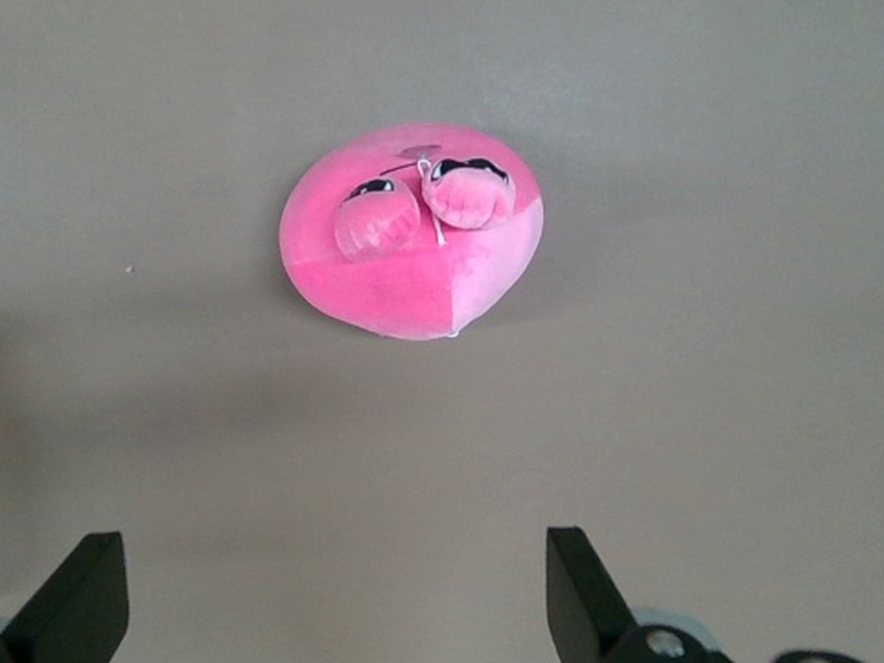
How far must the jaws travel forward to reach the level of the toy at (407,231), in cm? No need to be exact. About 25 cm.
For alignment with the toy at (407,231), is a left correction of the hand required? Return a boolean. False
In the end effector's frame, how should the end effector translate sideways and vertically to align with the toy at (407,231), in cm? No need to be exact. Right by 3 cm / up by 6 cm.
